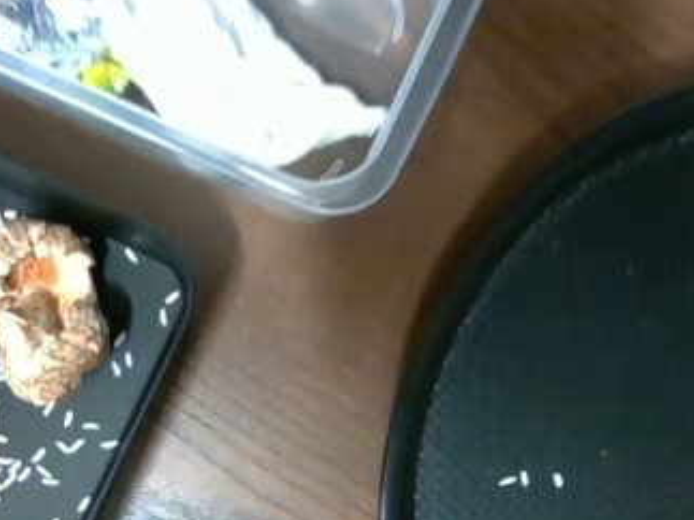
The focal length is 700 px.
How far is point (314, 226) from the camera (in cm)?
27.6
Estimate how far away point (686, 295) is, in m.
0.292
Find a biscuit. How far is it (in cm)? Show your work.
Location: (41, 308)
Endpoints: (18, 217), (60, 401)
Apparent size = √((60 − 18)² + (401 − 217)²) = 189 px
Physical size ≈ 6.7 cm
Distance from the camera = focal length × physical size ÷ apparent size = 700 × 6.7 ÷ 189 = 24.8 cm
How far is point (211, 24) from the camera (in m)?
0.242
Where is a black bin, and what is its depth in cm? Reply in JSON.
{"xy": [132, 413], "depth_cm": 26.1}
